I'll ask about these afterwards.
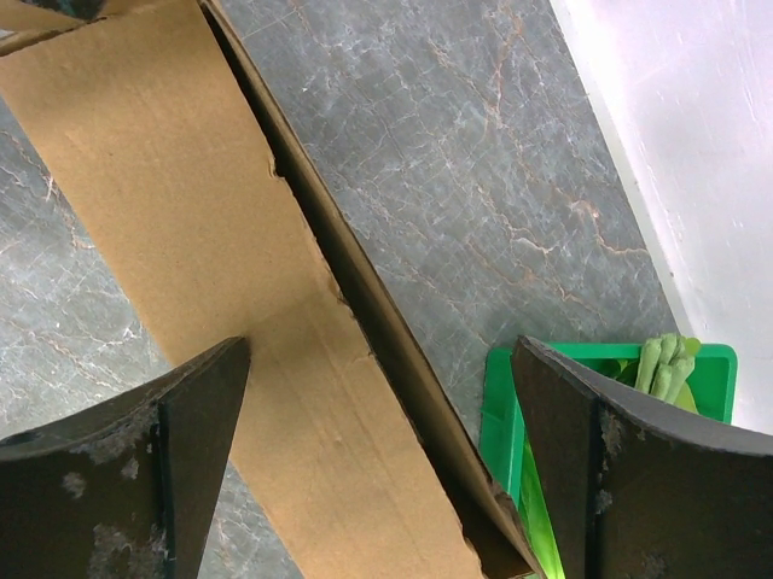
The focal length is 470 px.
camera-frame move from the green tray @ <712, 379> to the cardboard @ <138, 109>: 37.6 centimeters to the left, 13.5 centimeters up and 29.9 centimeters back
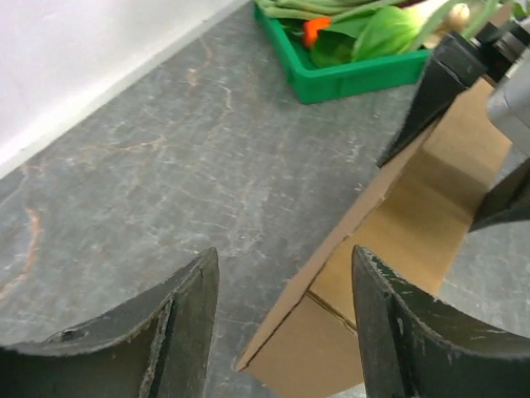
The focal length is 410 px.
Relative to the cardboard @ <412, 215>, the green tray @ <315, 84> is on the left in the image.
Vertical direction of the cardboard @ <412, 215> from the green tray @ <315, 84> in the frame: down
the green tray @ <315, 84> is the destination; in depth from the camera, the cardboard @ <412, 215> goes farther
